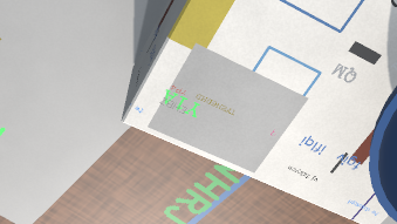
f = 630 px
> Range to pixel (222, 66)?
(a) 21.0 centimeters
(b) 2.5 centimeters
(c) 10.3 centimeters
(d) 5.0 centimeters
a
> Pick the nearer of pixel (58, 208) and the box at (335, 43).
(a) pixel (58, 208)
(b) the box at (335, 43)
b
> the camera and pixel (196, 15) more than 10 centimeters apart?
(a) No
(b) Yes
b
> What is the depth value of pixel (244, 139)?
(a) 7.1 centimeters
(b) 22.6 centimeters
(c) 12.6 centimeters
b
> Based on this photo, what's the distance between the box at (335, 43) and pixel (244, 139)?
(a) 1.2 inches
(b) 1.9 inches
b
